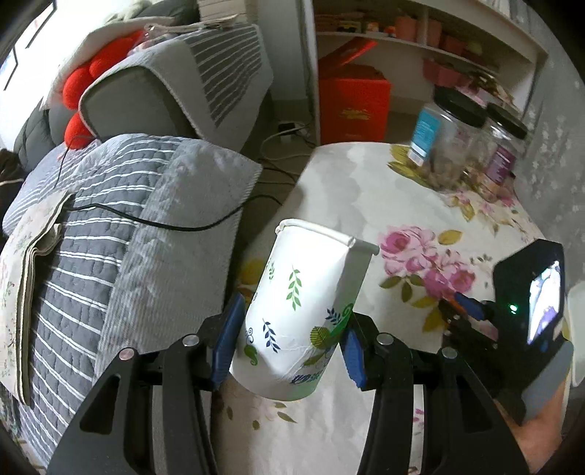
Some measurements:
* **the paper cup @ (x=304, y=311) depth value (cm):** 8.0
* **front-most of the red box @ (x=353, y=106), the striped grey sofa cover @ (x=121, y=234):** striped grey sofa cover
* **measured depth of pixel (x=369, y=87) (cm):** 61.2
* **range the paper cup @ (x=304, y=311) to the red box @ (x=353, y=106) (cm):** 82.7
